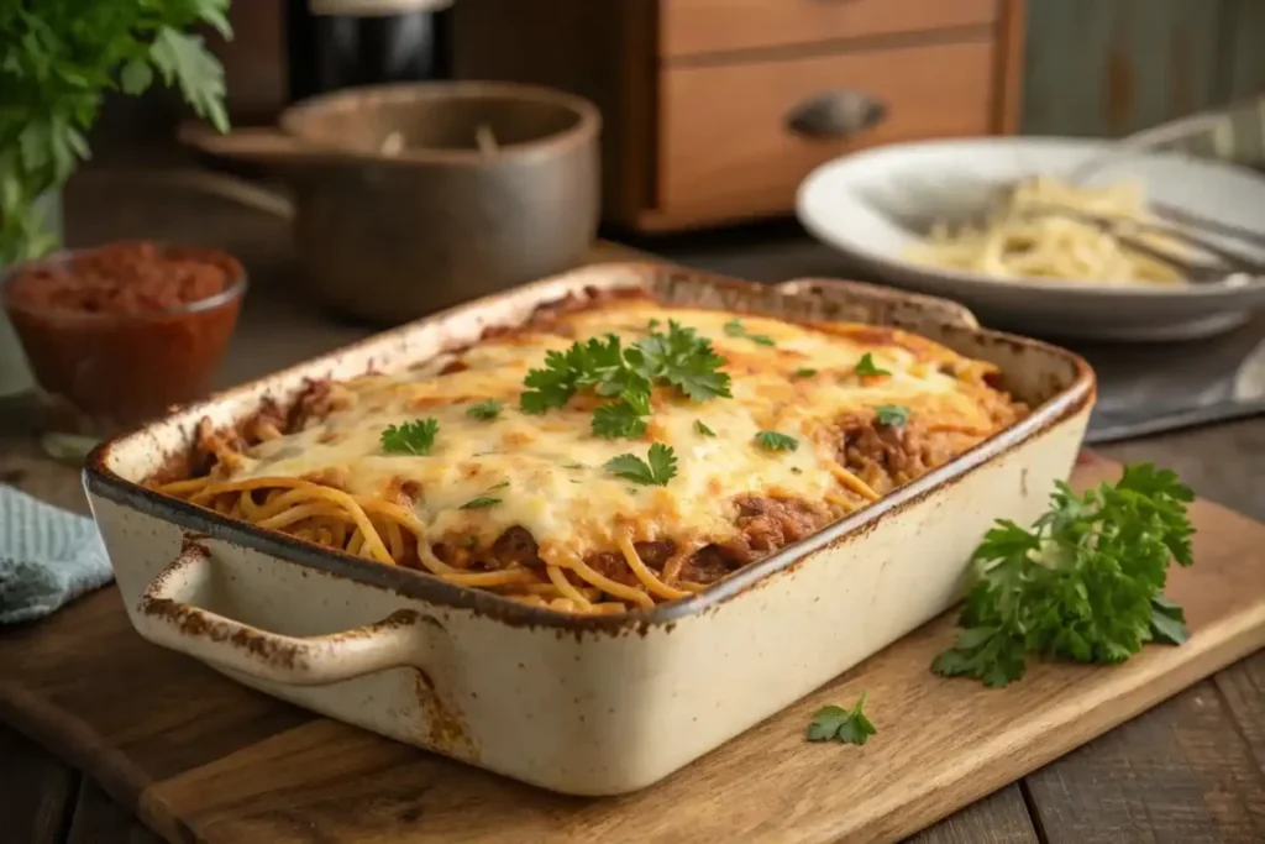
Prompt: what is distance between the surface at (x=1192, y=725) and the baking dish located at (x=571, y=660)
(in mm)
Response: 238

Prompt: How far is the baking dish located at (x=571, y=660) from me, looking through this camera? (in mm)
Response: 762

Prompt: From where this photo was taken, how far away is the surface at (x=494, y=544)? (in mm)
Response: 818

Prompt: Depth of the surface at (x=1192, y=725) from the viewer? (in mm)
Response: 885

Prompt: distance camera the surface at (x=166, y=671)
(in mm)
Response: 893

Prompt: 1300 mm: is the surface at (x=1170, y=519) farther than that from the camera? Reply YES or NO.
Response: NO

